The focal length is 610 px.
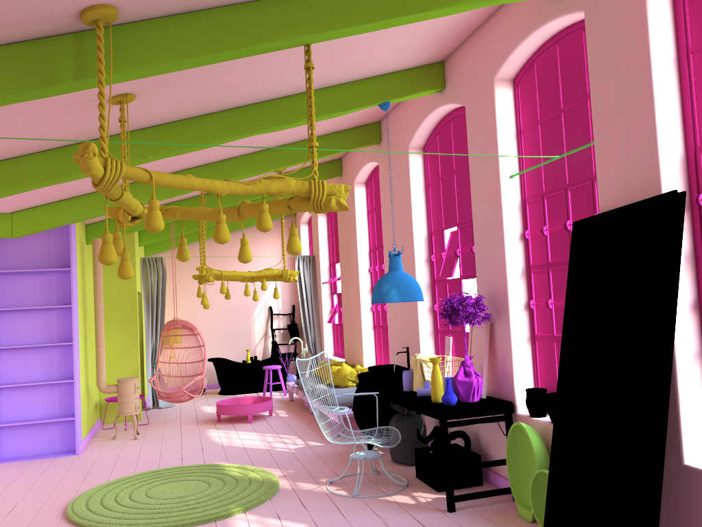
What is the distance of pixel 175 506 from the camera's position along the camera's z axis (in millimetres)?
5234

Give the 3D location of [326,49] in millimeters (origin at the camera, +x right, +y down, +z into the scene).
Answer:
(-194, -1756, 4840)

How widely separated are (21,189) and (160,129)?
1245 mm

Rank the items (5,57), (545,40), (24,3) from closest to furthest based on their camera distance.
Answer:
(24,3), (5,57), (545,40)

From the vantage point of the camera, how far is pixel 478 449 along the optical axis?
5792 mm

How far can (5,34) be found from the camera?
315cm

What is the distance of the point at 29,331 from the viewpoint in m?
7.76

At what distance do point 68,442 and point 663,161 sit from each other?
24.5 feet

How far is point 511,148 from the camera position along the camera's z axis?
5.29 m

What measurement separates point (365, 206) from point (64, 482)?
5.53 meters

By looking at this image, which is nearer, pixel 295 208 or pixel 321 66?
pixel 295 208

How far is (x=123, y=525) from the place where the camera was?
485cm

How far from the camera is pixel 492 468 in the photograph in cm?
555

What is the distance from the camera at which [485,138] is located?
17.9 ft

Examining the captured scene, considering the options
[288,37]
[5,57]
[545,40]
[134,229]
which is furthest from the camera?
[134,229]

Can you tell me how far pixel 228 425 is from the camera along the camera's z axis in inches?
357

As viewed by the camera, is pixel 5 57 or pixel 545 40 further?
pixel 545 40

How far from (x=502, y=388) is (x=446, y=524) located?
129cm

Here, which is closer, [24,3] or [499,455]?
[24,3]

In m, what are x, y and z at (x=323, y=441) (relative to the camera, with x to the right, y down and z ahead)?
(-0.34, 2.15, 7.63)

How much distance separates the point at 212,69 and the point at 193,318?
9.52 m

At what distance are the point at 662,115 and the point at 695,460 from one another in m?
1.98

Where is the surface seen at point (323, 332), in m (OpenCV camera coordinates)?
(-0.54, 1.21, 11.85)
